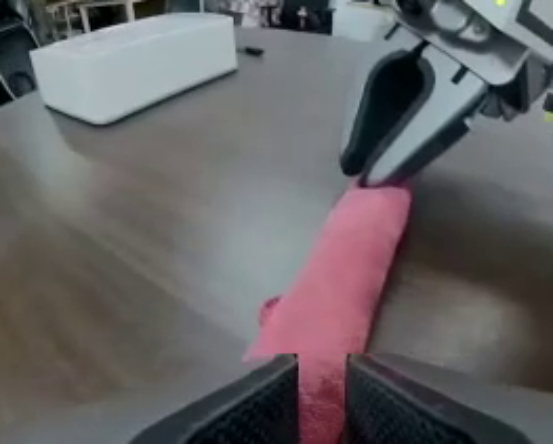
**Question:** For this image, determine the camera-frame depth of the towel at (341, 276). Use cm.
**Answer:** 15 cm.

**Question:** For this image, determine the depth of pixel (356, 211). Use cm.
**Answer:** 18 cm.

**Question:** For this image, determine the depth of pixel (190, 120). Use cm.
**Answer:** 35 cm.

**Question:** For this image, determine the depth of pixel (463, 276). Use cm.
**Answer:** 18 cm.

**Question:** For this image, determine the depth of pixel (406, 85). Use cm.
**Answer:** 20 cm.

